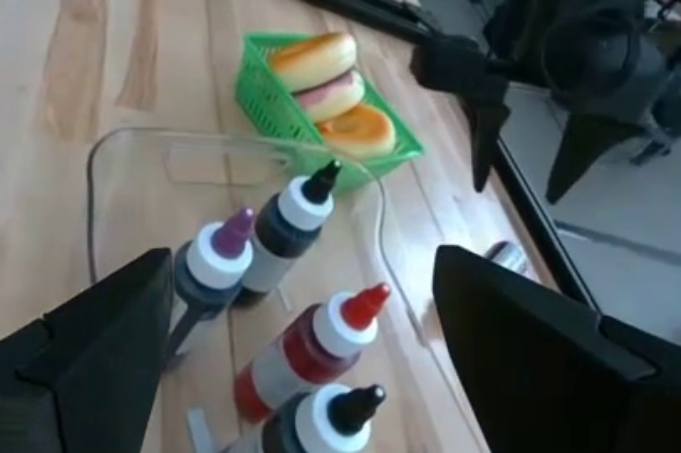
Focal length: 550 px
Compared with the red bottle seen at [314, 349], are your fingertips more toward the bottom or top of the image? top
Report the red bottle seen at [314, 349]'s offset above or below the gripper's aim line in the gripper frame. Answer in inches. down 4.2 inches
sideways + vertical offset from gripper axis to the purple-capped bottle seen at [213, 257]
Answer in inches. left 1.3 inches, then down 2.3 inches
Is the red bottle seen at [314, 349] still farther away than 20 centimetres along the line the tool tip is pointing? no
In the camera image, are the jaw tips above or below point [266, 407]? above
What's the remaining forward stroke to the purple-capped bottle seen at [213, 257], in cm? roughly 11.7 centimetres
